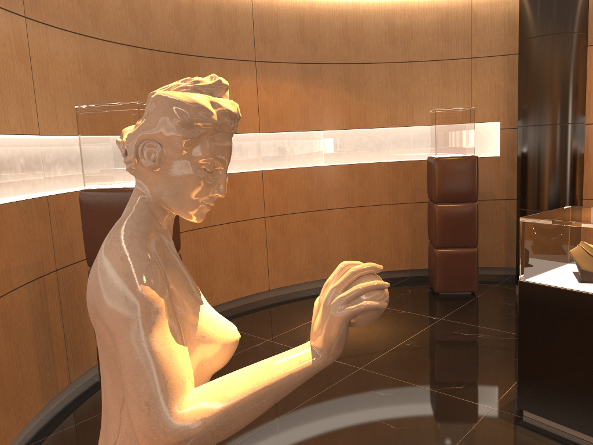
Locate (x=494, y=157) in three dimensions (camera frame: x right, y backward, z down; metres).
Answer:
(2.35, -6.08, -0.77)

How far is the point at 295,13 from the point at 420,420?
14.3ft

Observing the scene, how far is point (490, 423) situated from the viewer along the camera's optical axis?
121 inches

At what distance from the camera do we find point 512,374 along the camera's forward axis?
3.68 metres

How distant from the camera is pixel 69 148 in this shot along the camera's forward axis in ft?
12.2

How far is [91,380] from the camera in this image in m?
3.93

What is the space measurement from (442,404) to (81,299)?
2.65m

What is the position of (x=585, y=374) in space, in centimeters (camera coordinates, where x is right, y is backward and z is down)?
(156, -277, 82)

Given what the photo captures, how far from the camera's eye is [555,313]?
2857 mm

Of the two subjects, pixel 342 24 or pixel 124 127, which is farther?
pixel 342 24

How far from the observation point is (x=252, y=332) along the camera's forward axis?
479 cm

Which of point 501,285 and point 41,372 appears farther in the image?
point 501,285

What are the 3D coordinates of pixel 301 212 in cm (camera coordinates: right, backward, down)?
(6, -592, -12)

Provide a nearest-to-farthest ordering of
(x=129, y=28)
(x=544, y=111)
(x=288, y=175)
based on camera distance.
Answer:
(x=129, y=28) → (x=544, y=111) → (x=288, y=175)

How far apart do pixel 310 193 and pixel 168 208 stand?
196 inches

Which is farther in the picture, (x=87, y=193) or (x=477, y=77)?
(x=477, y=77)

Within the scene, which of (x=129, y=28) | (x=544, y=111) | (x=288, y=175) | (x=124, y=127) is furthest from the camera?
(x=288, y=175)

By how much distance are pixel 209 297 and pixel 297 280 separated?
1169 millimetres

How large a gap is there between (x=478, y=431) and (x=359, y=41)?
4.42 metres

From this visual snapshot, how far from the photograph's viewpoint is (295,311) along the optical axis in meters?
5.33

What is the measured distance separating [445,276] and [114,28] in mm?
4005

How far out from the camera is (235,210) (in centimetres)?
542

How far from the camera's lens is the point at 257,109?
5.49 metres
